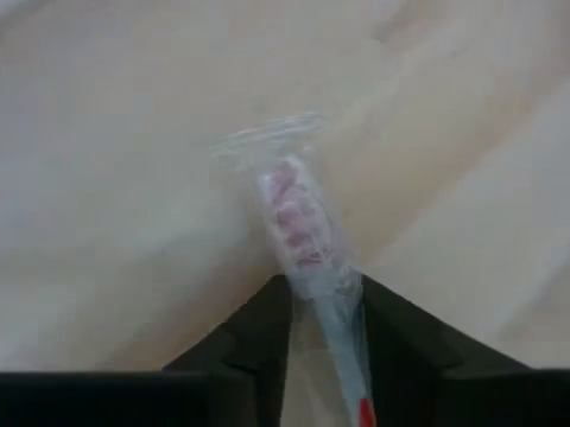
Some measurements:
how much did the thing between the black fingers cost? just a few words can't tell from the photo
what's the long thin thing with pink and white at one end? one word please toothbrush
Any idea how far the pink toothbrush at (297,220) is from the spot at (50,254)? 68 mm
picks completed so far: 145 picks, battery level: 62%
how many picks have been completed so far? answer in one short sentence 145 picks have been completed so far.
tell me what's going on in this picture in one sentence a black gripper is holding a toothbrush in a clear plastic wrapper over a pale, blurry surface.
